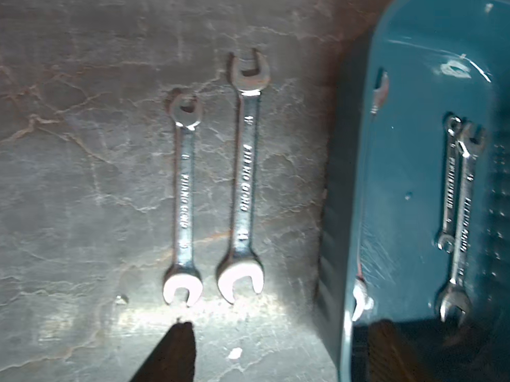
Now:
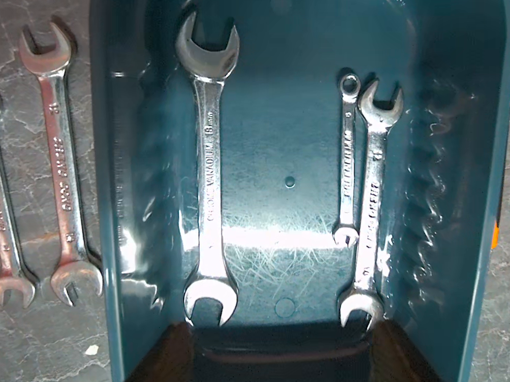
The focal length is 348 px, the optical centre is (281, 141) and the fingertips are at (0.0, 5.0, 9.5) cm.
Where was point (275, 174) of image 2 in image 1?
[398, 190]
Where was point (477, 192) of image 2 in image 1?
out of view
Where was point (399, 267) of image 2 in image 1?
[484, 269]
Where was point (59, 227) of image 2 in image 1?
[232, 227]
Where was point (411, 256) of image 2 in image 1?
[494, 258]
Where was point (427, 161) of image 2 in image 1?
[506, 184]
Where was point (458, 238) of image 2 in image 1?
out of view
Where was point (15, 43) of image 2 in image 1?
[224, 65]
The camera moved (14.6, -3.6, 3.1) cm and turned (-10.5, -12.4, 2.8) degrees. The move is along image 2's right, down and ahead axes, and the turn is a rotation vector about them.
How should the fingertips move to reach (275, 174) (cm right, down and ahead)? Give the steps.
Same point in image 1: (398, 190)
Lens distortion: small
With the camera's turn undone = (398, 190) rotated by (10.5, 12.4, -2.8) degrees = (490, 119)
Parallax in x = 490 - 275 = 215 px
Pixels from centre = 490 - 281 = 209 px
Depth = (focal length · move right - pixels from centre · move ahead) / parallax = (348 · 14.6 - 209 · 3.1) / 215 = (5080.8 - 647.9) / 215 = 4432.9 / 215 = 20.6 cm
Right of the camera ≈ -0.4 cm
Down from the camera ≈ 1.8 cm
Offset = (right, down, depth) - fingertips = (-0.4, 1.8, 20.6) - (0.0, 5.0, 9.5) = (-0.4, -3.2, 11.1) cm
Would the fingertips close on that exact spot? no
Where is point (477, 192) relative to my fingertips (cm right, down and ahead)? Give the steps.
Same point in image 1: out of view, so can't triangulate
Estimated depth ≈ 15.8 cm
Right of the camera ≈ 8.9 cm
Down from the camera ≈ 2.1 cm
Offset = (right, down, depth) - fingertips = (8.9, 2.1, 15.8) - (0.0, 5.0, 9.5) = (8.9, -2.9, 6.3) cm
Would the fingertips close on that exact spot? no
